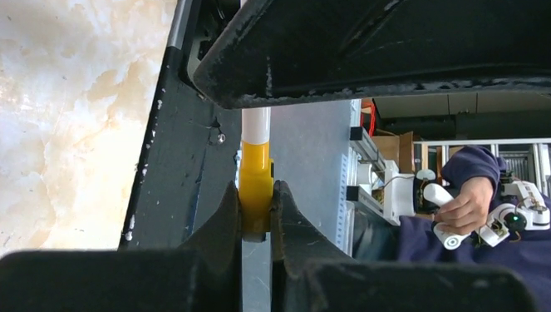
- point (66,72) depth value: 204 mm
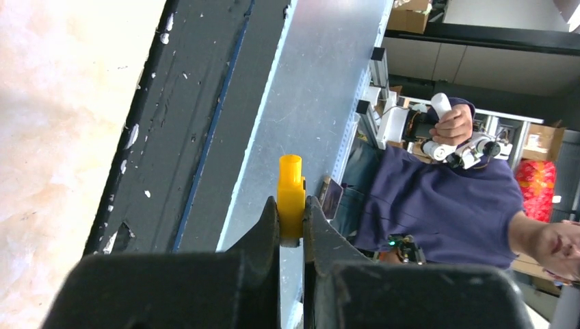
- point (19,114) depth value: 116 mm
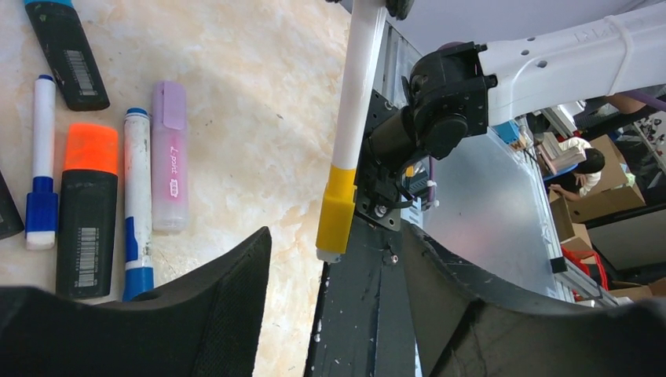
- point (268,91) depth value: 347 mm
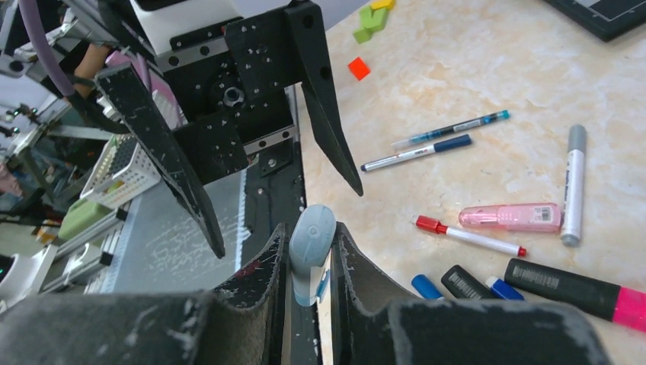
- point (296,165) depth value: 540 mm
